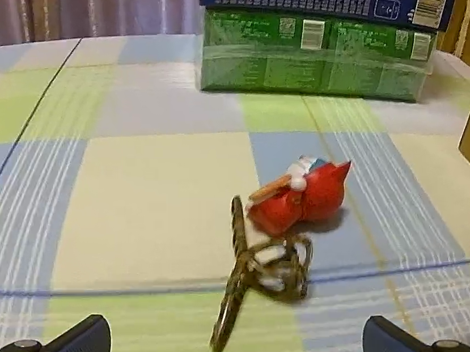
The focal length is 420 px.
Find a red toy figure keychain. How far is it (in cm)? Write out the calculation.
Location: (309, 191)
Opposite edges: (260, 229), (350, 161)
Apparent size = sqrt((350 - 260)^2 + (229 - 161)^2) = 113 px
True size ≈ 7.8 cm
Distance from the camera = focal length * true size / apparent size = 420 * 7.8 / 113 = 29.0 cm
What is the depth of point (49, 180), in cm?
31.7
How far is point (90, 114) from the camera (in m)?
0.396
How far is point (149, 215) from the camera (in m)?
0.298
